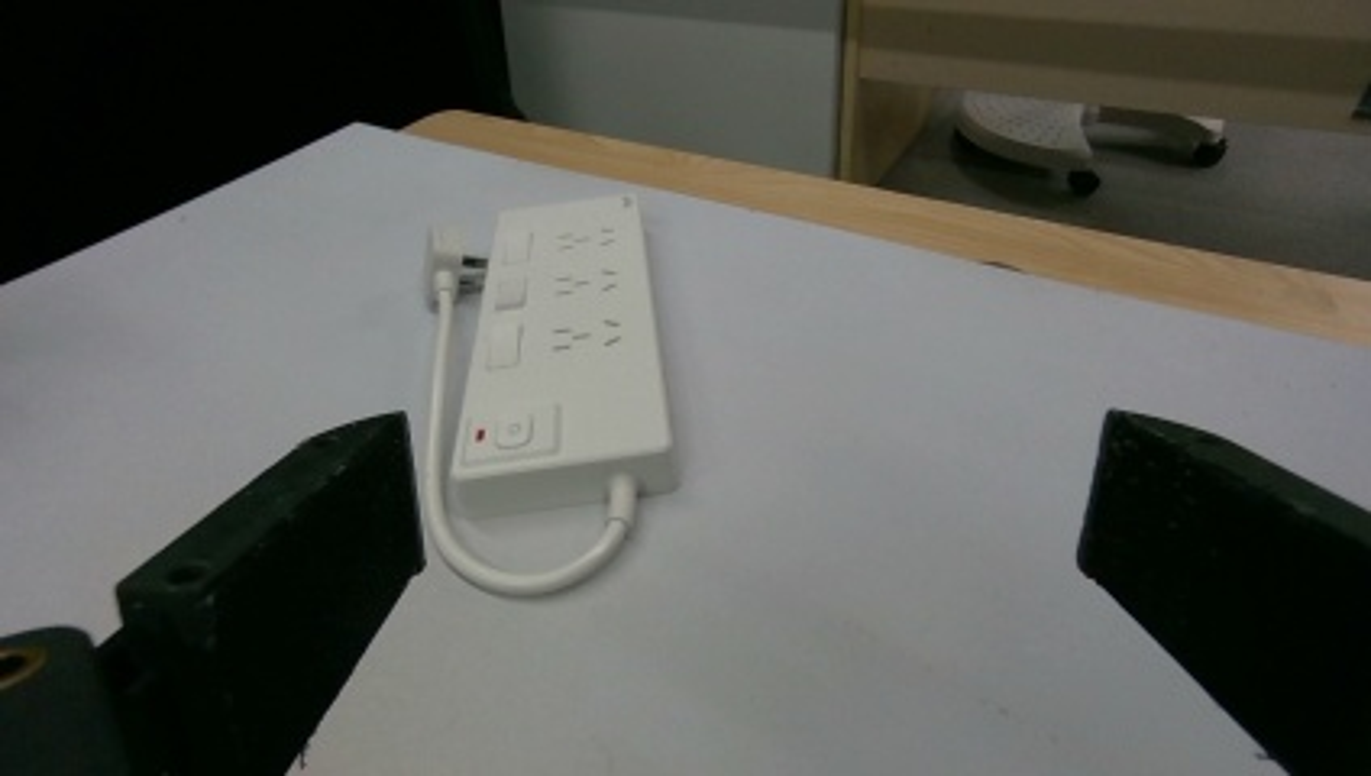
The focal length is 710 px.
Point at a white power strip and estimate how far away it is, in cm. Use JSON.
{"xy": [564, 428], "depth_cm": 28.0}
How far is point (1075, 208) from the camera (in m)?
1.565
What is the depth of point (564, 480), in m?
0.271
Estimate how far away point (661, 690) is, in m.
0.222
